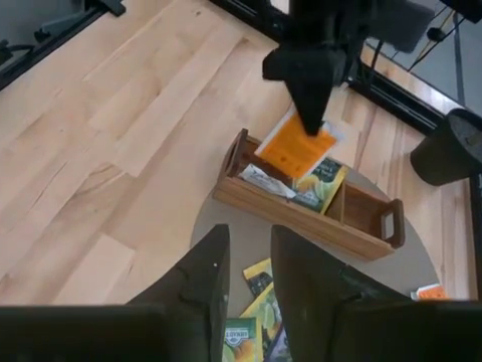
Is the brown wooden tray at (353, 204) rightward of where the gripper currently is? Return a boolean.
true
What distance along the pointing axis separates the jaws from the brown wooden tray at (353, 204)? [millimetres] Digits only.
338
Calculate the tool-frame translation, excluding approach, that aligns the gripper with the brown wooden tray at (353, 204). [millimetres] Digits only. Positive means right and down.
180, 141
